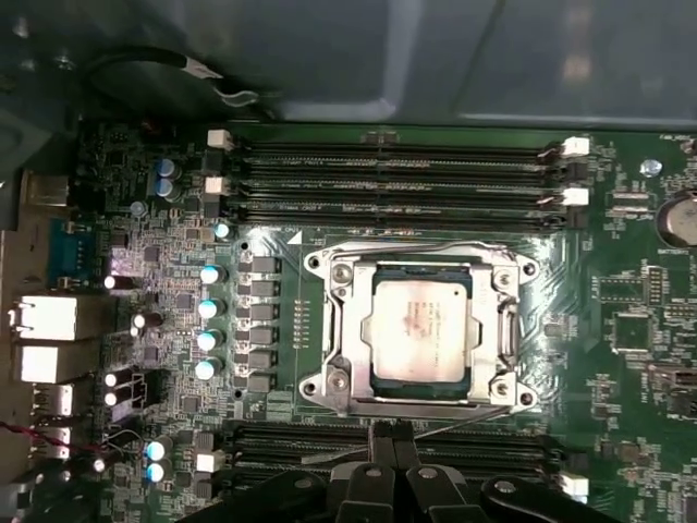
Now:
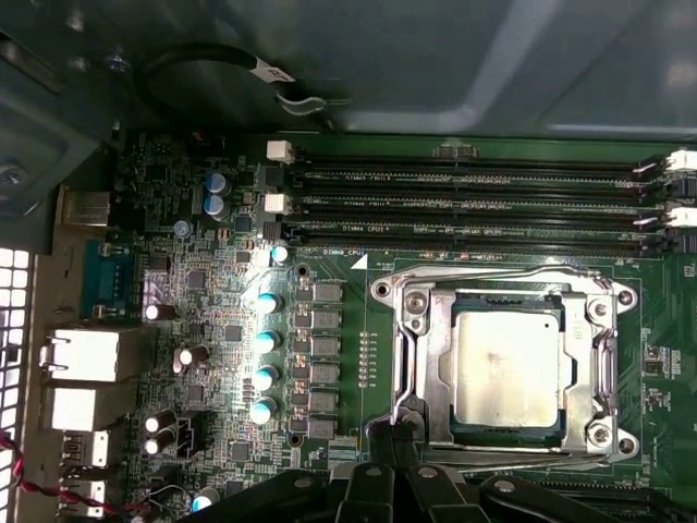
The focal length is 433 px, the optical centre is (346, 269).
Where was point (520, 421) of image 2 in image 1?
[431, 377]
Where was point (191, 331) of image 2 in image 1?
[146, 300]
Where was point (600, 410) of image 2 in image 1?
[503, 367]
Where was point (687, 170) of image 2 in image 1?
[578, 155]
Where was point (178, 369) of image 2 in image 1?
[134, 333]
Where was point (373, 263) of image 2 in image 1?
[306, 238]
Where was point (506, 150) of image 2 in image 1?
[427, 137]
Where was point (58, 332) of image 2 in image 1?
[24, 298]
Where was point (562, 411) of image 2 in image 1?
[469, 368]
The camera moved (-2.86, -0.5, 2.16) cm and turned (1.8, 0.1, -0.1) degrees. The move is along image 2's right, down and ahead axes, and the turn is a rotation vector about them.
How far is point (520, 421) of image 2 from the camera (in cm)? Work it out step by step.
Same point in image 1: (431, 377)
Lens distortion: small
Corrected for the turn = (431, 377) rotated by (-1.8, -0.1, 0.1) degrees = (431, 392)
Disparity in x = 431 - 520 = -89 px
Pixels from centre = 431 - 346 = 85 px
Depth = (focal length * move right - pixels from centre * move ahead) / disparity = (433 * (-2.86) - 85 * 2.16) / (-89) = (-1238.38 - 183.6) / (-89) = -1421.98 / (-89) = 16.0 cm
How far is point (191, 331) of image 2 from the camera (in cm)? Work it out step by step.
Same point in image 1: (146, 300)
Lens distortion: small
Corrected for the turn = (146, 300) rotated by (-1.8, -0.1, 0.1) degrees = (144, 313)
Disparity in x = 144 - 191 = -47 px
Pixels from centre = 144 - 346 = -202 px
Depth = (focal length * move right - pixels from centre * move ahead) / disparity = (433 * (-2.86) - (-202) * 2.16) / (-47) = (-1238.38 - (-436.32)) / (-47) = -802.06 / (-47) = 17.1 cm
